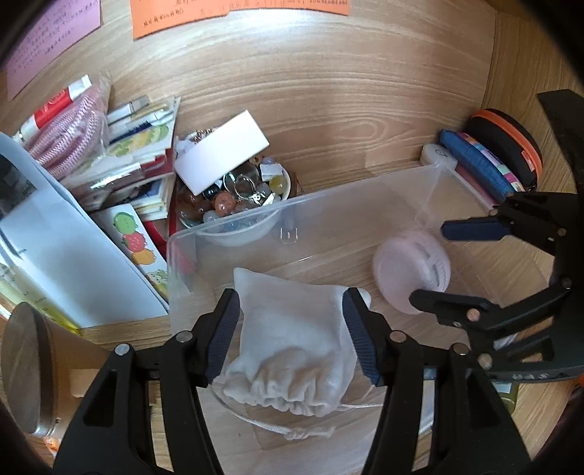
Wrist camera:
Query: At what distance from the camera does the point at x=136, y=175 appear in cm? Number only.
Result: 10.5
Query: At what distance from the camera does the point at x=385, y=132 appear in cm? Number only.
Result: 27.1
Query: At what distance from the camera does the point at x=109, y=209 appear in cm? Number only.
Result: 10.7
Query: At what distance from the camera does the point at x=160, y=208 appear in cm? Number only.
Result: 13.1
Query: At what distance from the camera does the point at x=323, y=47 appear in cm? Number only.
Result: 16.8
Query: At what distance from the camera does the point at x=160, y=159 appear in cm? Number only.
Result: 11.6
